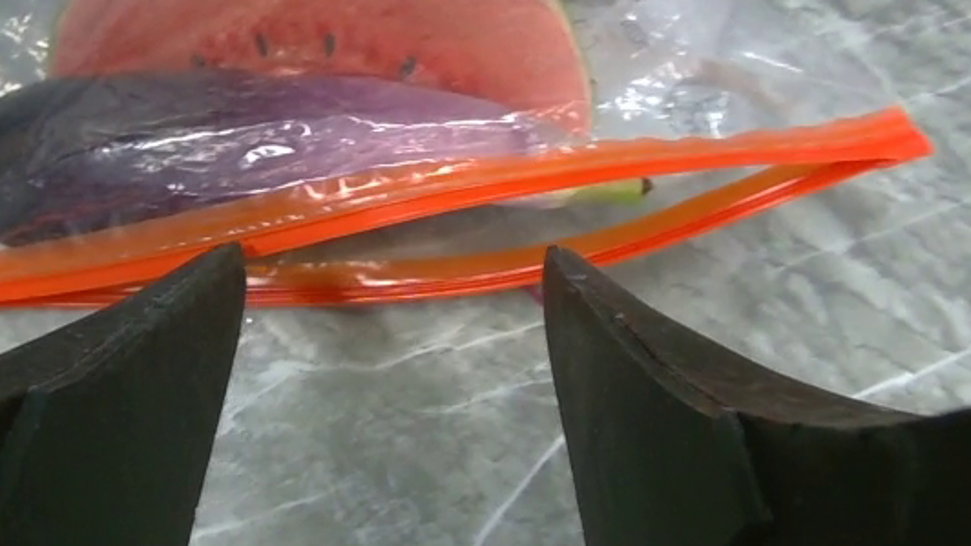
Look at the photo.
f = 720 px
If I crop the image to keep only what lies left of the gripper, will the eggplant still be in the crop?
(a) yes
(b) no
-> (a) yes
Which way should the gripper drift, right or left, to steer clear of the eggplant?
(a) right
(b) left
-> (a) right
